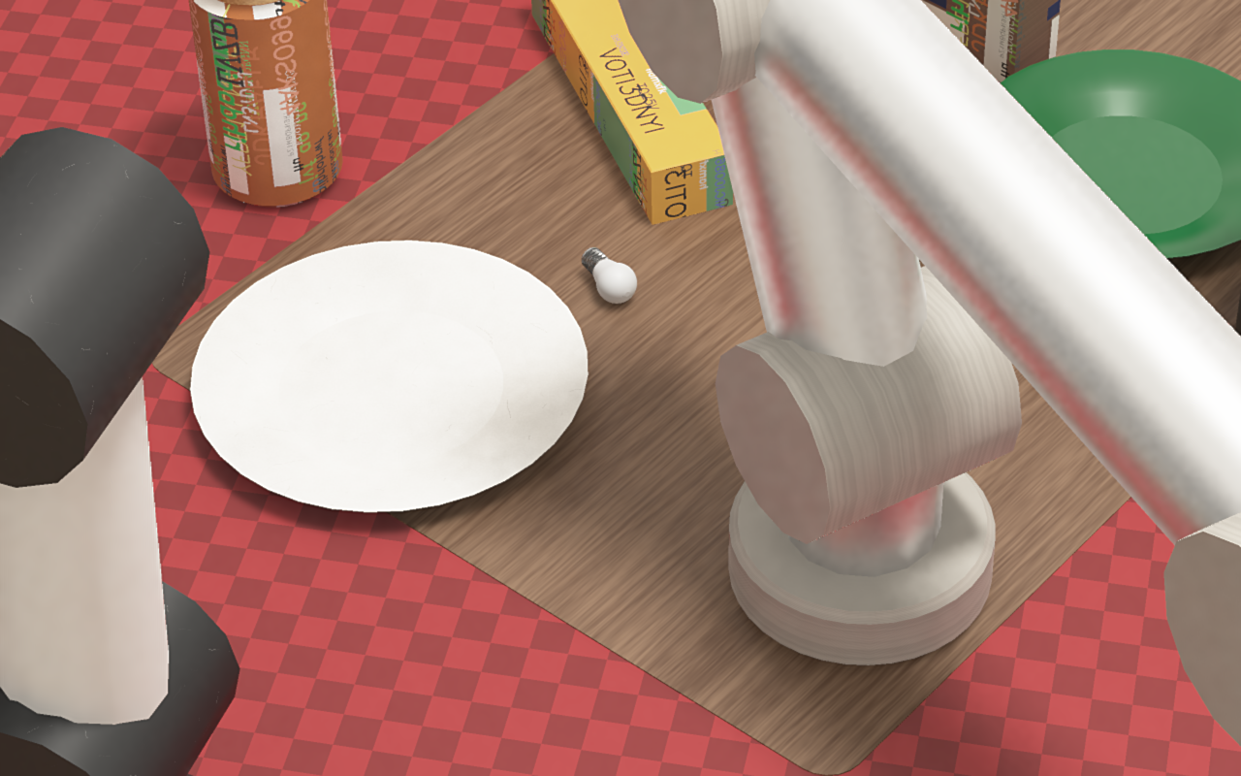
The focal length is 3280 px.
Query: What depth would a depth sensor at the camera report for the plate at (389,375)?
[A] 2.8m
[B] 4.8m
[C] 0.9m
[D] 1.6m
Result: [D]
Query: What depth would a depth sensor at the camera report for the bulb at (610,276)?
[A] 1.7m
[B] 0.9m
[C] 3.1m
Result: [A]
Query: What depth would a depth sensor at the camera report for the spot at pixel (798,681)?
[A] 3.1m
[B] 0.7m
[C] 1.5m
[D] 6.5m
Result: [C]
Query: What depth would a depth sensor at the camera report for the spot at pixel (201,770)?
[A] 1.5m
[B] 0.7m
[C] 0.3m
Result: [A]
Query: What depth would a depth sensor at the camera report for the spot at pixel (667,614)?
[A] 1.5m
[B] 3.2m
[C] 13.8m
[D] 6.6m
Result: [A]
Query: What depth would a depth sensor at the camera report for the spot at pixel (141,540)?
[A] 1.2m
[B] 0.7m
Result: [A]
